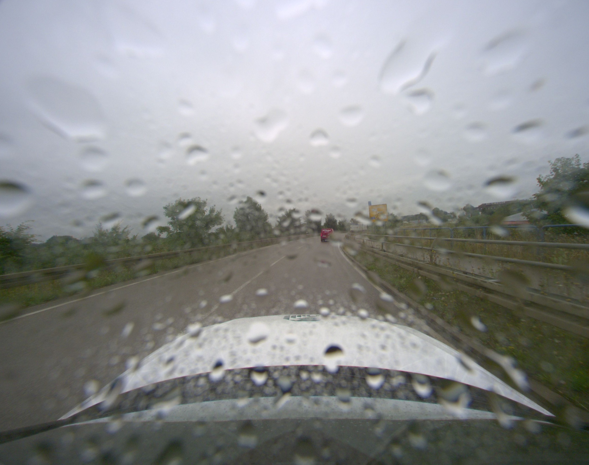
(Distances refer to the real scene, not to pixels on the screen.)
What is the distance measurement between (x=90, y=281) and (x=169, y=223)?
12893 millimetres

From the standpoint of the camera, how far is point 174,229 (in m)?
18.4

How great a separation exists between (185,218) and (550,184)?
23031mm

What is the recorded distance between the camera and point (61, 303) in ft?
16.3

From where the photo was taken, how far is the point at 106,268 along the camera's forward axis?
7042mm

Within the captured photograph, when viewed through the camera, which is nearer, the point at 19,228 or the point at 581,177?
the point at 19,228

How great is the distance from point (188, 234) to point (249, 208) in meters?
15.2

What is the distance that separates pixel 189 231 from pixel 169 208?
335 centimetres

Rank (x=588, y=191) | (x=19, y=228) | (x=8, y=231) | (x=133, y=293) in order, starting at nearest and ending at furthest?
(x=133, y=293) → (x=8, y=231) → (x=19, y=228) → (x=588, y=191)

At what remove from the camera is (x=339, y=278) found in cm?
720

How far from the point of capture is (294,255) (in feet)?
47.6

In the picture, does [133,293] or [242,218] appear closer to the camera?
[133,293]

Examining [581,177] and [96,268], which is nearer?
[96,268]

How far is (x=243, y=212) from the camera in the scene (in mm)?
31947

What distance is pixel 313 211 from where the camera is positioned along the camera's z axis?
6726cm

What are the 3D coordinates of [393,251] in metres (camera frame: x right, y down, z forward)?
(3.48, 0.73, 8.08)

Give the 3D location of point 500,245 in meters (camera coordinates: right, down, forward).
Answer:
(7.13, 0.50, 7.78)

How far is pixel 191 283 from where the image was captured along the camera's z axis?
22.0 feet

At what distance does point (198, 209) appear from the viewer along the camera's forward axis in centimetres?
1804

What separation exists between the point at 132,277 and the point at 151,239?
27.1ft

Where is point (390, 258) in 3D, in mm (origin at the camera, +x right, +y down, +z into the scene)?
(3073, 884, 7363)

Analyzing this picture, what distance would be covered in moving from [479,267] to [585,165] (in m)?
13.8

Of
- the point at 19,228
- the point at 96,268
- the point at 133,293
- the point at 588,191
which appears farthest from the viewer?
the point at 588,191
